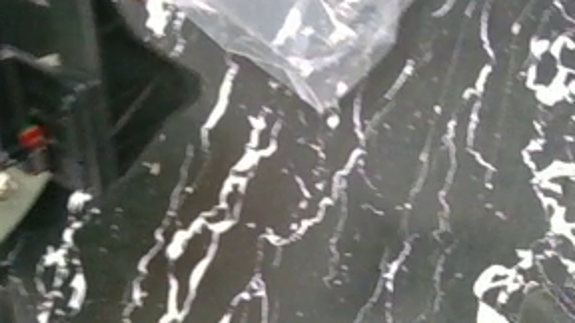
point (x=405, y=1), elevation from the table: 0.0 centimeters
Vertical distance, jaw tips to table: 30.2 centimeters
